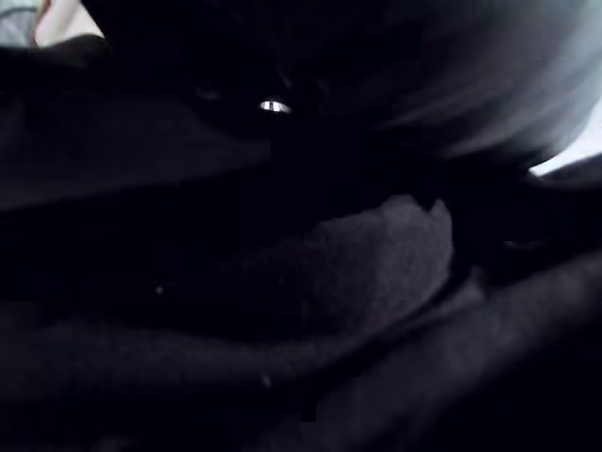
Pixel (86,35) and the black cloth seen at (357,253): which of them is farther from the lens?
pixel (86,35)
How far from the camera would you say pixel (175,330) is?
5.4 centimeters
How much distance separates the camera from pixel (532,316)?
5.9 centimeters
